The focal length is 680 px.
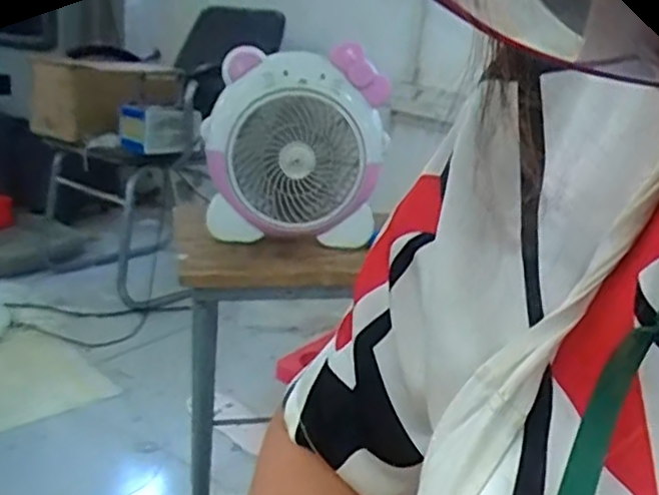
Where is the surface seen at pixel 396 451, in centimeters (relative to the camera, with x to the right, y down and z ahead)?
(3.3, 10.0, 33.6)

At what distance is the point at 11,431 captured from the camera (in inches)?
51.39

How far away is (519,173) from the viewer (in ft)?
0.848

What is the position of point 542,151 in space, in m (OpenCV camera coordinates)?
(0.080, -0.036, 0.256)

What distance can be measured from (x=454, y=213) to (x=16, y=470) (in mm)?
1354

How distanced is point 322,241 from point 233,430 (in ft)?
1.657

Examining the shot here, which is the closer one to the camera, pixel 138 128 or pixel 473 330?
pixel 473 330

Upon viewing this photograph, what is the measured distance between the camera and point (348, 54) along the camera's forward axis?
961mm

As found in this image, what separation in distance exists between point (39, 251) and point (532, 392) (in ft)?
7.678

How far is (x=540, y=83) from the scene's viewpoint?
259 mm

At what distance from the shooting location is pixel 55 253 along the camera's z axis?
2.341 meters

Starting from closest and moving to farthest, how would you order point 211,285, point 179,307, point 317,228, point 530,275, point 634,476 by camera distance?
point 634,476, point 530,275, point 211,285, point 317,228, point 179,307

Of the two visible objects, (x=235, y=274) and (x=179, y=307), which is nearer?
(x=235, y=274)

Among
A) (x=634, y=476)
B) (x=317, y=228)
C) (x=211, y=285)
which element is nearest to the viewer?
(x=634, y=476)

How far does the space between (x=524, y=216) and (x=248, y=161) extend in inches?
29.53

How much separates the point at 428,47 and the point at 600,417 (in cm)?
222.8

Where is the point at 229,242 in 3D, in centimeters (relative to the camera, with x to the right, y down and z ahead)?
(-14.3, -0.6, 98.5)

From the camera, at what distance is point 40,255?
2315mm

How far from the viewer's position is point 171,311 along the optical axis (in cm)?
195.2

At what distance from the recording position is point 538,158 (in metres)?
0.256

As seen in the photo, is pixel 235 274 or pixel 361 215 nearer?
pixel 235 274

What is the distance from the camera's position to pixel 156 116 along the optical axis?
1.800 meters

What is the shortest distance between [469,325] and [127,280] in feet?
6.204
